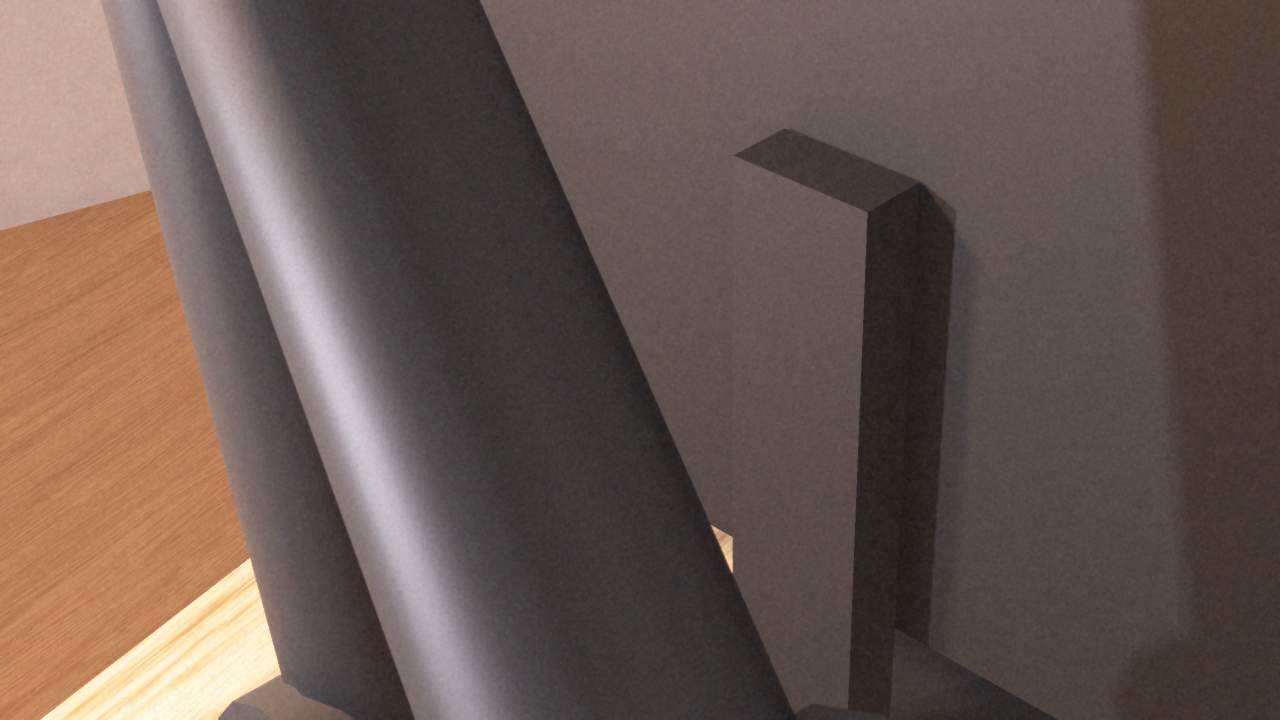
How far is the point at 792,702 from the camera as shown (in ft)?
2.633

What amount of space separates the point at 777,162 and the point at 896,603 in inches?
6.92

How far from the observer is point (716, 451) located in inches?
32.16

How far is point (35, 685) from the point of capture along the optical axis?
86.08 inches

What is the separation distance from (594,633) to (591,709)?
0.011 m

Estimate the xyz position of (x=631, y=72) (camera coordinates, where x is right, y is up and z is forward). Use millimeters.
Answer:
(-3, 99, 762)

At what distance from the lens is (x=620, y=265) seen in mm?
812

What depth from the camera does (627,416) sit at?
0.328 m

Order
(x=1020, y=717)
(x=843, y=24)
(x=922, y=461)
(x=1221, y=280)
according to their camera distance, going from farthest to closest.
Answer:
1. (x=1020, y=717)
2. (x=922, y=461)
3. (x=843, y=24)
4. (x=1221, y=280)

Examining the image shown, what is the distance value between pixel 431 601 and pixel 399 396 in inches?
1.22

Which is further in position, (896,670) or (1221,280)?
(896,670)

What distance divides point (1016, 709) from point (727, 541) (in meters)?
0.167

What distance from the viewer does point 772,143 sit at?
27.90 inches

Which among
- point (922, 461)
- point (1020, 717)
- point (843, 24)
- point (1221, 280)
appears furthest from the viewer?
point (1020, 717)

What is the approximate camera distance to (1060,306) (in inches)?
26.24

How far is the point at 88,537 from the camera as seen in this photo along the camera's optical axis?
2.385 m

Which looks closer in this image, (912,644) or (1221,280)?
(1221,280)

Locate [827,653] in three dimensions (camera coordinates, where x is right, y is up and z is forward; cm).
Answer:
(6.6, -10.3, 77.6)

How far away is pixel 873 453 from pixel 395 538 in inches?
16.58

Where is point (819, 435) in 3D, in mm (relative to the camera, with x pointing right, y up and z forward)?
(59, -25, 730)

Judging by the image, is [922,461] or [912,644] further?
[912,644]

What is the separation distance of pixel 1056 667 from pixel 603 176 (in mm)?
235

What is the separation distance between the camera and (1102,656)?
717mm
